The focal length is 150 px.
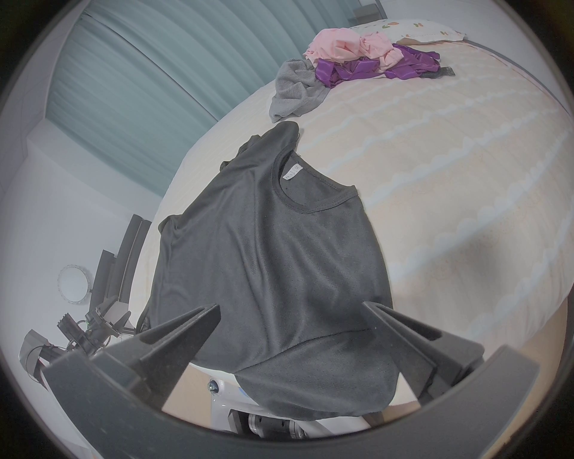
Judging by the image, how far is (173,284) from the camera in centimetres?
30.2

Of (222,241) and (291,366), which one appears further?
(222,241)

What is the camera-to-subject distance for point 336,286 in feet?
0.441

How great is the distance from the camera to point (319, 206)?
7.06 inches

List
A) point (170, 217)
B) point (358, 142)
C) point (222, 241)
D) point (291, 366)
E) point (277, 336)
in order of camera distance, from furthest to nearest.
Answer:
point (170, 217) > point (222, 241) > point (358, 142) > point (277, 336) > point (291, 366)

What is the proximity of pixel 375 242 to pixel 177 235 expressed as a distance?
1.563 feet

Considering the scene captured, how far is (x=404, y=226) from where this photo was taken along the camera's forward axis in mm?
121

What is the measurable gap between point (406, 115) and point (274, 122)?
1.021 feet

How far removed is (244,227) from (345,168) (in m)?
0.166

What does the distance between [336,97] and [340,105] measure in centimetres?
5.5

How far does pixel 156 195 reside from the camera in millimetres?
2005

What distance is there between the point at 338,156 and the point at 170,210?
70.0 centimetres

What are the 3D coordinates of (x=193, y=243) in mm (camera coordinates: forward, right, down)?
(315, -207, 31)

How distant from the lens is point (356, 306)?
11.7 centimetres

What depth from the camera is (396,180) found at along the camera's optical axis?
14.1 cm

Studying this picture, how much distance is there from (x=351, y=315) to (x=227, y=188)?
1.062 ft

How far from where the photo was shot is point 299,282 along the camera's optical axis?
0.151 m

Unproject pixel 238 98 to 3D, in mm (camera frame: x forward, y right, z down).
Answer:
(1126, -445, -1212)

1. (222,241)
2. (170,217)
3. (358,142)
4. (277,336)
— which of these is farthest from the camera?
(170,217)

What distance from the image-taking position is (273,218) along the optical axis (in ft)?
0.681

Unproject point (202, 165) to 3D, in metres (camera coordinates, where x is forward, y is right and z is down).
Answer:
(0.581, -0.358, -0.273)

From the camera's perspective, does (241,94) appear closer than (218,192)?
No

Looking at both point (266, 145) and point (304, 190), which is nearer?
point (304, 190)
